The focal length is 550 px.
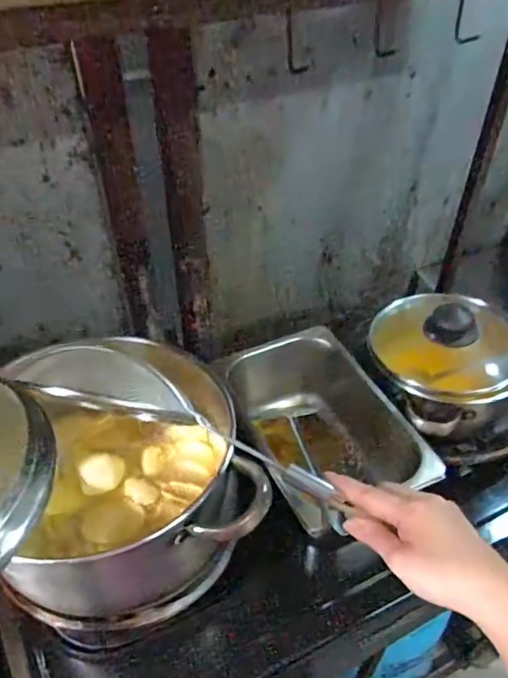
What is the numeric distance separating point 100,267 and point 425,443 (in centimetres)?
46.4

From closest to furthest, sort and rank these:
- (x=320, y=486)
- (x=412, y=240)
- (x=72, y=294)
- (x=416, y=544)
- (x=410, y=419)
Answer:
(x=416, y=544) → (x=320, y=486) → (x=410, y=419) → (x=72, y=294) → (x=412, y=240)

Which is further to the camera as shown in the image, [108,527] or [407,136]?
[407,136]

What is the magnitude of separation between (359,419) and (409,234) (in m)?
0.48

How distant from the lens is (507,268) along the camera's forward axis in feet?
3.36

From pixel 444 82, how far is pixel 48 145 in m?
0.54

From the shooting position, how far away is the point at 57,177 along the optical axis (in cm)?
67.5

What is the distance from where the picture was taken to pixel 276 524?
2.203ft

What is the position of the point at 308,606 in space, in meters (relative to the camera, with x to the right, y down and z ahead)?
(0.071, 0.346, 0.652)

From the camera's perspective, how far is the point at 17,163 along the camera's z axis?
0.65 m

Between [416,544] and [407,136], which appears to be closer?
[416,544]

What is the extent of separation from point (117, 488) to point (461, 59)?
718 millimetres

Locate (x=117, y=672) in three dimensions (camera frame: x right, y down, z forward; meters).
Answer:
(-0.164, 0.396, 0.596)

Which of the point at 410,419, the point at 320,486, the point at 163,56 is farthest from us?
the point at 163,56

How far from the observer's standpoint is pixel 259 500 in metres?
0.45

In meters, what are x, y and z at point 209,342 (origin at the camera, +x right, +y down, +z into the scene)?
(-0.068, 0.015, 0.911)

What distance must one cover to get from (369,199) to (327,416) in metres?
0.40

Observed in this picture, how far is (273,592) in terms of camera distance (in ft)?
2.17

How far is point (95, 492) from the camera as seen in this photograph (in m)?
0.52

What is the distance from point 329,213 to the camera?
0.91 meters

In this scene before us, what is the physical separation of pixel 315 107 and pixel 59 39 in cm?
30.9

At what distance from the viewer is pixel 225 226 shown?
31.98 inches

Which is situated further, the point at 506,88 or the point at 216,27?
the point at 506,88
